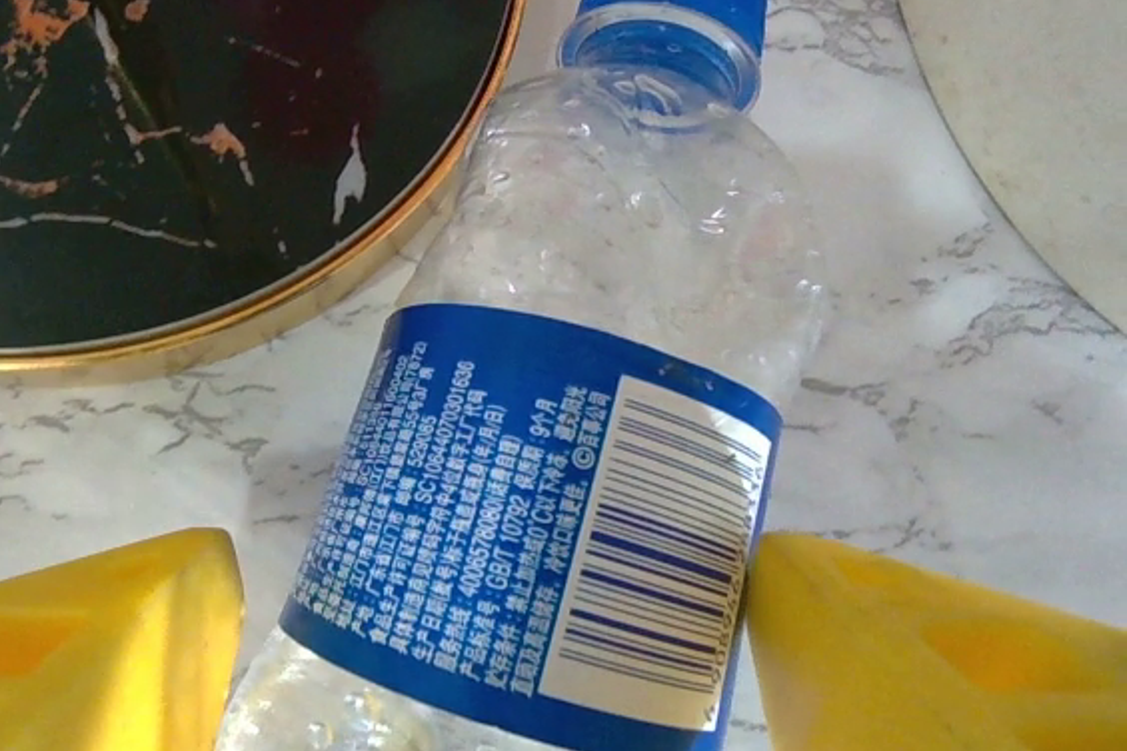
need width of the blue-and-white label near x=524, y=562
(in mm) A rough figure will do. Answer: 47 mm
